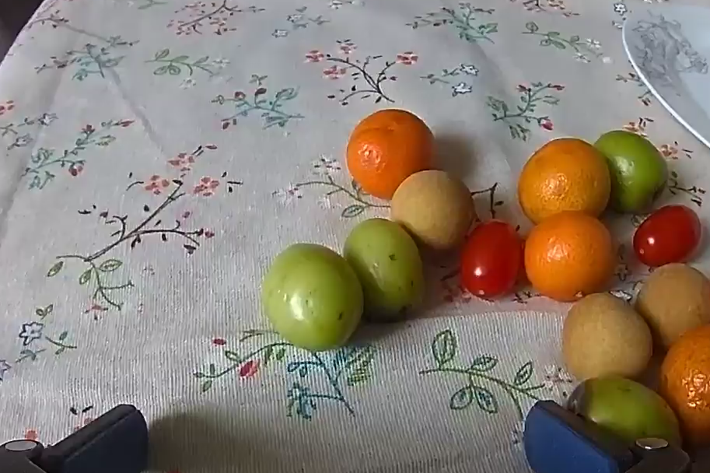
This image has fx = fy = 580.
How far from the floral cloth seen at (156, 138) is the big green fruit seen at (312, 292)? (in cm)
Roughly 12.5 cm in a straight line.
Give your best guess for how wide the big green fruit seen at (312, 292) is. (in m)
Just about 0.029 m.
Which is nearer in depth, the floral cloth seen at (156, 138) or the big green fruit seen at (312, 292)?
The big green fruit.
